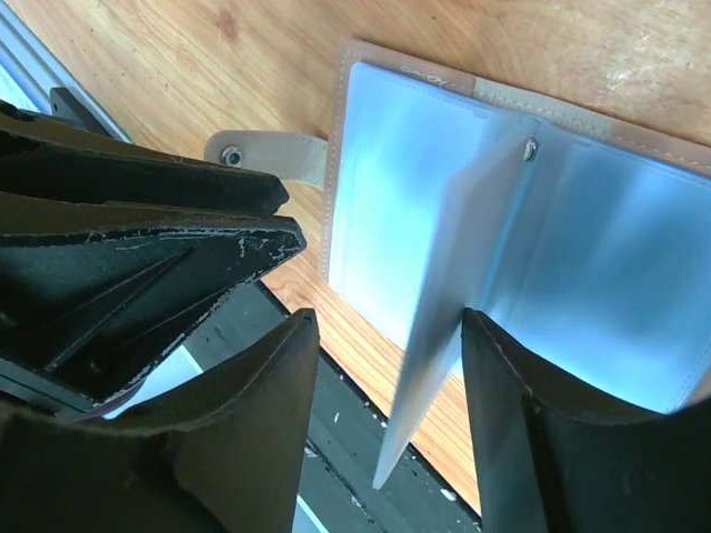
[request] Depth of the spot at pixel column 488, row 23 from the viewer? Answer in centimetres. Round it. Digits only.
[reply] 14
[request] Say the depth of the spot at pixel column 170, row 294. Answer in centimetres. Round it. Digits only.
[reply] 15
[request] Tell me how far into the scene the spot at pixel column 166, row 31 sits, measured from the camera. Answer in centimetres. Round it. Digits only.
[reply] 26
[request] depth of the spot at pixel column 1, row 74
Answer in centimetres. Round it. Digits only.
[reply] 48
